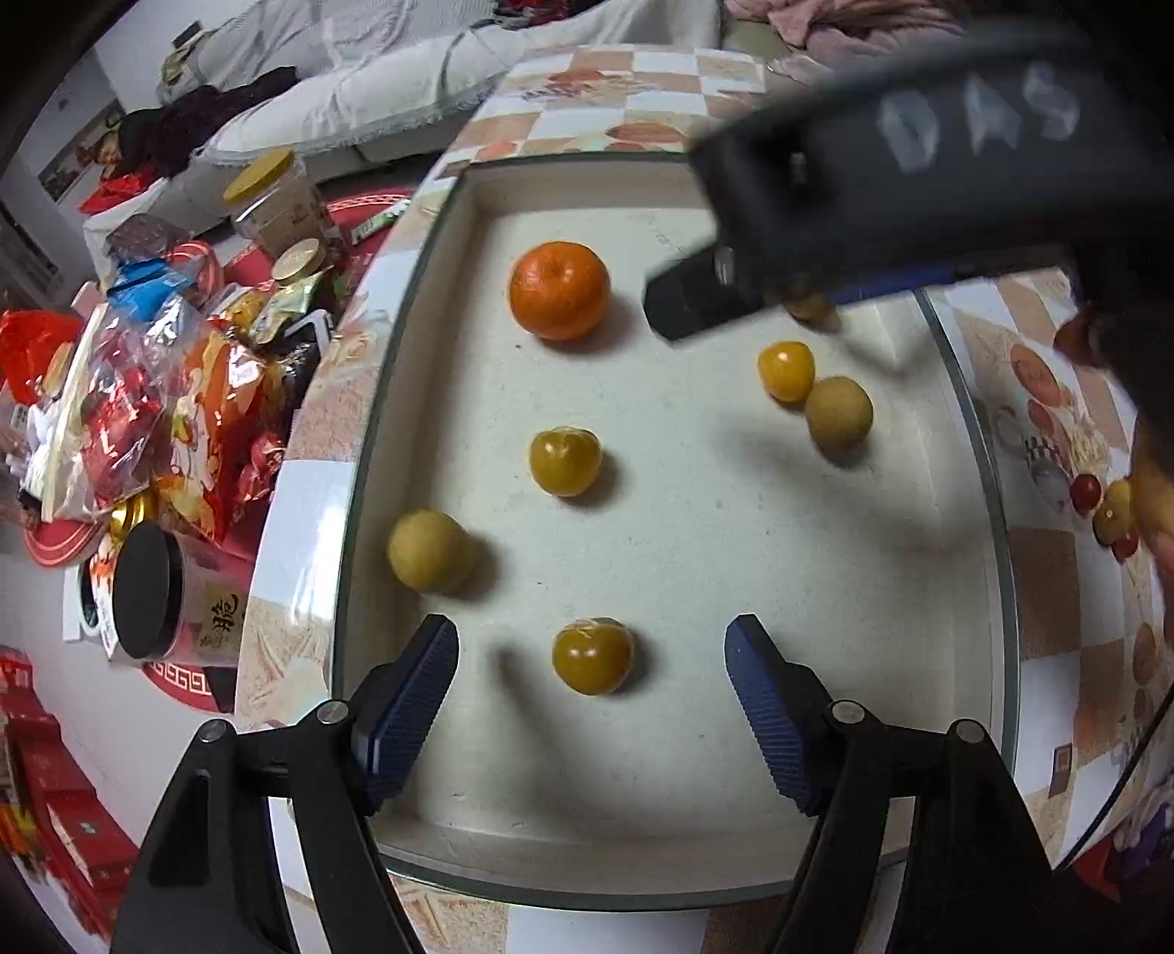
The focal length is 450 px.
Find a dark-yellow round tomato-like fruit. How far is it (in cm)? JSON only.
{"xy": [591, 655], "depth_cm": 11.4}
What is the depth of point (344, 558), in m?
0.115
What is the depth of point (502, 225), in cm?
20.3
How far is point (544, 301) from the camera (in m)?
0.145
